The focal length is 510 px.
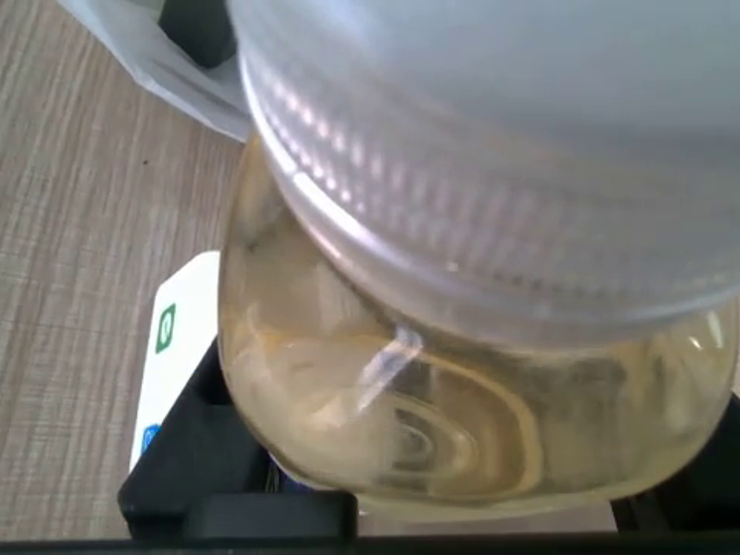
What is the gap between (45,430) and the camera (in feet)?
0.58

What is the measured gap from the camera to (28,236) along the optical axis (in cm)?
19.4

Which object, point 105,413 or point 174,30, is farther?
point 174,30

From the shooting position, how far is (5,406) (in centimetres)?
17.2

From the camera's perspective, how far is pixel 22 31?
0.22 metres

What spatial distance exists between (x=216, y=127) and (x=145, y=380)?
13.7 cm

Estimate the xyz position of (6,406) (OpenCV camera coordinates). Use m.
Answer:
(-0.123, 0.044, 0.172)

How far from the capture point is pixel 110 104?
23.2 cm

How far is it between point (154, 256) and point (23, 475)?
9.3 centimetres

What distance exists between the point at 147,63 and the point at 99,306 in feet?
0.40

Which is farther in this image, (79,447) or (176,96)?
(176,96)

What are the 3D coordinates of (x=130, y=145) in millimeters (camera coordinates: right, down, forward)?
(-108, -60, 230)

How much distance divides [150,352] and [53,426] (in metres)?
0.04

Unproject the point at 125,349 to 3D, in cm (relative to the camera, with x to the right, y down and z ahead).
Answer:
(-9.6, 2.8, 20.0)

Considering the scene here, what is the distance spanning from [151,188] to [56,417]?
0.10m

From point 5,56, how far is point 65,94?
0.03 meters

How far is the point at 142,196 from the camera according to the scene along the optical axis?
22.5 cm

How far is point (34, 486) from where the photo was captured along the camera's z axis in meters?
0.17

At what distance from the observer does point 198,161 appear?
24.9cm

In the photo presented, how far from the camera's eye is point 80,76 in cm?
22.8

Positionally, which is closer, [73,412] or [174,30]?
[73,412]
